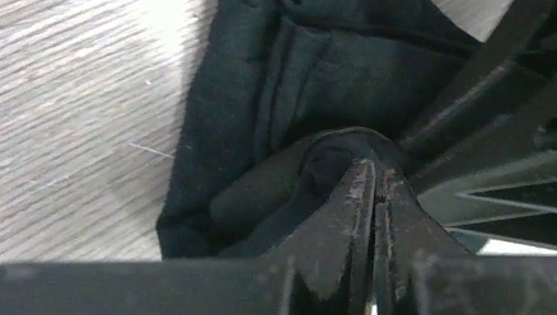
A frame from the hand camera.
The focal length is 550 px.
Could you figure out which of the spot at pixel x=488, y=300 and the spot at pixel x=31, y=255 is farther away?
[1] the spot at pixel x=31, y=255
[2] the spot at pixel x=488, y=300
[1]
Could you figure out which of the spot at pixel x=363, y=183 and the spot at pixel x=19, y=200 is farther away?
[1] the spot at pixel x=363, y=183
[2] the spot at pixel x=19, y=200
[2]
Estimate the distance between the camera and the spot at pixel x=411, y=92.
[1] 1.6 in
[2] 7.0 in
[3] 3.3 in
[2]
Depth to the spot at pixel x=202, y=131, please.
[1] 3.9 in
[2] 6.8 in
[2]
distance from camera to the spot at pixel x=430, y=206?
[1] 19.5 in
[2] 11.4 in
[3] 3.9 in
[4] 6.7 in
[4]
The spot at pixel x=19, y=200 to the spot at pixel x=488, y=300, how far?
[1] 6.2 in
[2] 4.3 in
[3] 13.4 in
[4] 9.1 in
[1]
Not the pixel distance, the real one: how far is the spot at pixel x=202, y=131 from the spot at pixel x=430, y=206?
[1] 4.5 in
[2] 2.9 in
[2]
